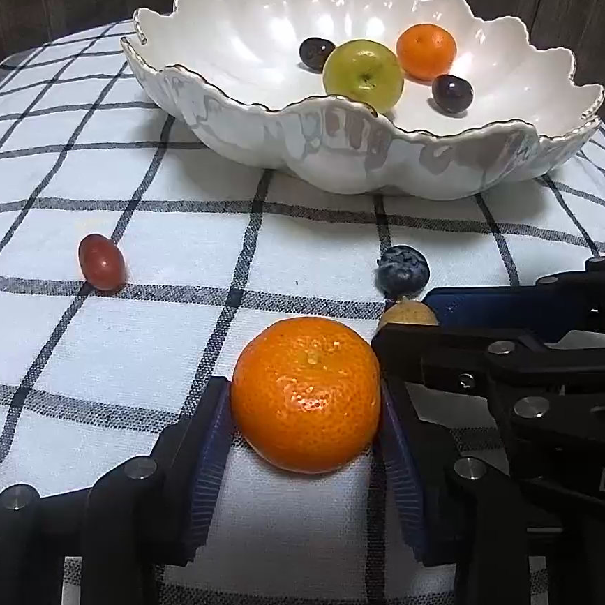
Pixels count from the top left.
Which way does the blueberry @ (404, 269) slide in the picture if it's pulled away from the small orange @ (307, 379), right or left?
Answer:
Right
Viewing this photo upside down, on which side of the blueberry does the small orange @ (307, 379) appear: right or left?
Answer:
Right
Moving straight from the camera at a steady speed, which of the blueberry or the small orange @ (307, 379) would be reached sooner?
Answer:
The small orange
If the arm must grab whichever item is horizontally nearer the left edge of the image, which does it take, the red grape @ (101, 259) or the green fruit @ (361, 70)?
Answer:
The red grape
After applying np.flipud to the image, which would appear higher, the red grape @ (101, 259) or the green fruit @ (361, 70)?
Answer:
The red grape
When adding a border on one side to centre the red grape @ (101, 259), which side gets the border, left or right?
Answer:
Left
